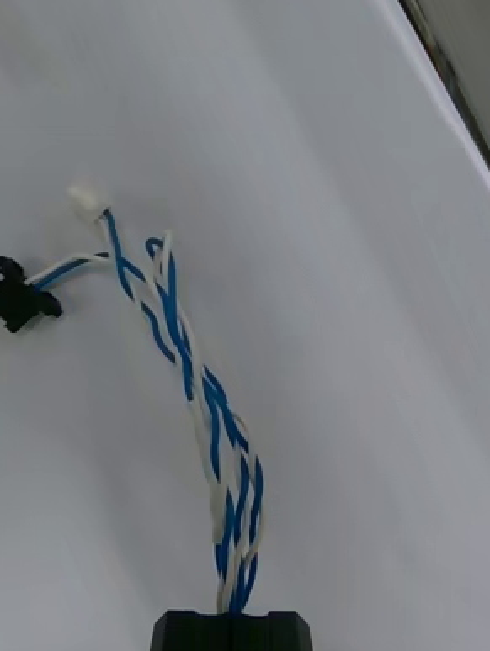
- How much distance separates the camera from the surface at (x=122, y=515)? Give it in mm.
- 139 mm.
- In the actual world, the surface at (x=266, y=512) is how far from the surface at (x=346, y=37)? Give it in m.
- 0.095 m.
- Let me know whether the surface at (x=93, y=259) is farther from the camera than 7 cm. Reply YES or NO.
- YES.
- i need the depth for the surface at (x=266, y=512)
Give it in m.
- 0.139 m.
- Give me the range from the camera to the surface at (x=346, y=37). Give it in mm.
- 121 mm.
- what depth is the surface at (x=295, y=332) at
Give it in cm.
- 13.2 cm.
